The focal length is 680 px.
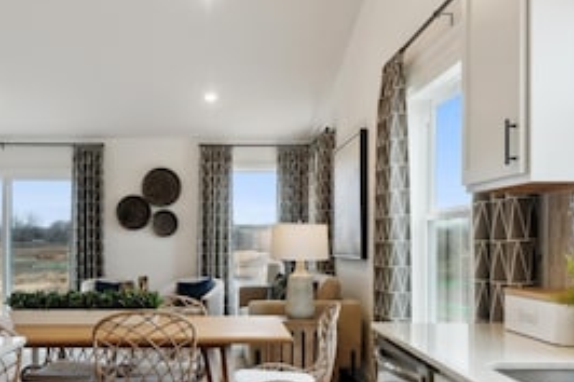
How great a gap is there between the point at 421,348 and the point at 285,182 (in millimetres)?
6443

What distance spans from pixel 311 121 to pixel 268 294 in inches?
82.2

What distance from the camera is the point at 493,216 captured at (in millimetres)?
2843

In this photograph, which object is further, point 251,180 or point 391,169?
point 251,180

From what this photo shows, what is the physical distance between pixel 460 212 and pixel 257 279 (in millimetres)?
4693

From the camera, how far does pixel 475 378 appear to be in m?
1.51

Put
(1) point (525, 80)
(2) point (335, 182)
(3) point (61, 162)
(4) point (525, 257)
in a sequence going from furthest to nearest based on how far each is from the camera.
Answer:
(3) point (61, 162), (2) point (335, 182), (4) point (525, 257), (1) point (525, 80)

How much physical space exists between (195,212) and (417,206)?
4.31m

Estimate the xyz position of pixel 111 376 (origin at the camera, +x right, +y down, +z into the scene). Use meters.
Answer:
(-0.82, 0.87, 3.07)

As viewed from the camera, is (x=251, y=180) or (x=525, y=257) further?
(x=251, y=180)

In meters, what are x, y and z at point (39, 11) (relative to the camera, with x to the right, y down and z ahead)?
(-2.06, -1.47, 5.65)

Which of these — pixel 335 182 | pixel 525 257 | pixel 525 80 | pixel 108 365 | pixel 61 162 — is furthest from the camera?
pixel 61 162

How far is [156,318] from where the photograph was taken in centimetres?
318

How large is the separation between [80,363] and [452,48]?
2480 mm

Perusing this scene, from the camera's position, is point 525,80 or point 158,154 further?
point 158,154

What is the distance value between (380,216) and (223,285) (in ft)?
11.9

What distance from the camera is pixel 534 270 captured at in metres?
2.59

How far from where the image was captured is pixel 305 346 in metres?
5.21

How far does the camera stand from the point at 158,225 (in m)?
8.16

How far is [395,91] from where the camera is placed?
4347 mm

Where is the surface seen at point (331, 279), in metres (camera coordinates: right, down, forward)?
(0.38, 0.80, 6.10)

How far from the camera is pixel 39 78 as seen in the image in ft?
22.0

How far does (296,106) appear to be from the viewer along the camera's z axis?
749 cm
